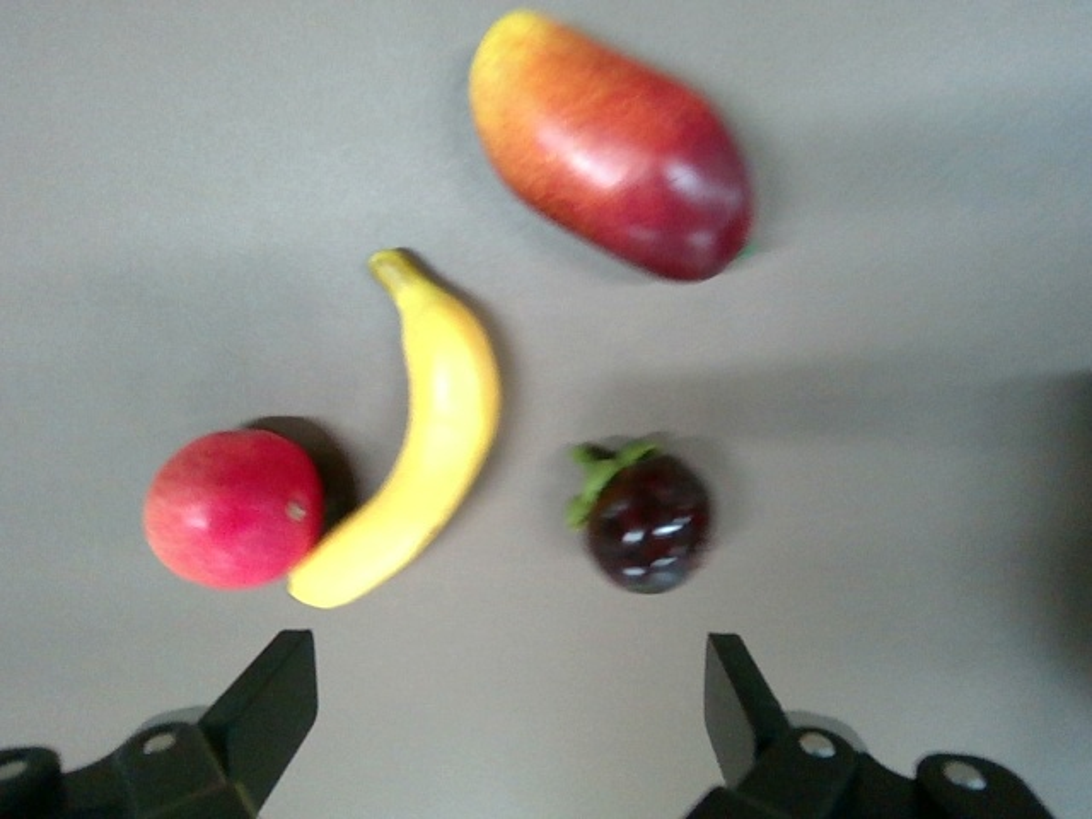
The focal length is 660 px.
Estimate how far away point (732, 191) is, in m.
0.23
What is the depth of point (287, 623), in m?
0.39
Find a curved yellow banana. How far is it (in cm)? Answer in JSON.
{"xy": [362, 553], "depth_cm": 31.8}
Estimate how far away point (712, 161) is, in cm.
22.6
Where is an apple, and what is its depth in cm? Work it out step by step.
Pixel: (232, 507)
Opposite edges: (233, 430), (233, 587)
Size in pixels = 587 - 430 = 157 px
Real size ≈ 7.4 cm
Depth = focal length · real size / size in pixels = 660 · 7.4 / 157 = 31.1 cm
